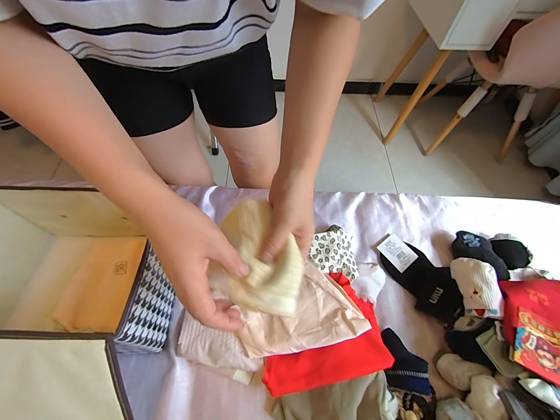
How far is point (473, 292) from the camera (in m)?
0.38
